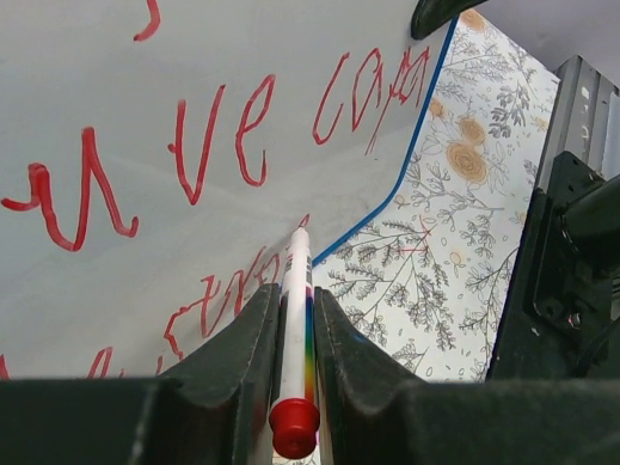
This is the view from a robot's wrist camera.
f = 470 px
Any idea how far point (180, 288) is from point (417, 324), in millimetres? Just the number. 160
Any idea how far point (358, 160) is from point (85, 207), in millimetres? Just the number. 147
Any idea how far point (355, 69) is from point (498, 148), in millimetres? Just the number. 263
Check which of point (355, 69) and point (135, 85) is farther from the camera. point (355, 69)
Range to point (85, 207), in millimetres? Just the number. 116
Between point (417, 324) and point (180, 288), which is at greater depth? point (417, 324)
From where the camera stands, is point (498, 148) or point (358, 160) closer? point (358, 160)
